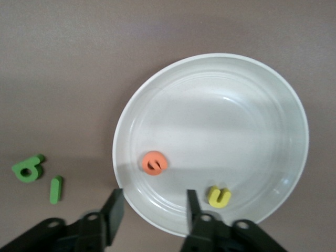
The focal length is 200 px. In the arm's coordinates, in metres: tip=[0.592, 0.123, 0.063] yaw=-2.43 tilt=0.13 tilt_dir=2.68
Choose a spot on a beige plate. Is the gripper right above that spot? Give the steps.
Beige plate: pixel (273, 105)
Going straight down, the gripper lands at: (156, 170)
Offset right in the picture ≈ 0.122 m
Offset up in the picture ≈ 0.068 m
Picture right, in the arm's axes = (cos(yaw), sin(yaw)) = (cos(-2.43), sin(-2.43)) = (-0.757, -0.653)
Picture up, in the arm's axes = (-sin(yaw), cos(yaw)) = (0.653, -0.757)
Move = offset right × picture right + offset up × picture up = 0.122 × (-0.757, -0.653) + 0.068 × (0.653, -0.757) = (-0.048, -0.131) m
Goal = tip + move = (0.592, 0.123) + (-0.048, -0.131) = (0.544, -0.008) m
Length of the move = √((-0.048)² + (-0.131)²) = 0.140 m
Lined up (within 0.02 m)? 0.140 ≥ 0.02, so no
